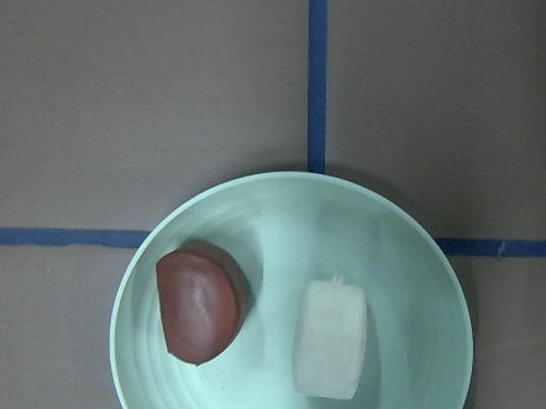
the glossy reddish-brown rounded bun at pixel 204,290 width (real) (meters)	0.046
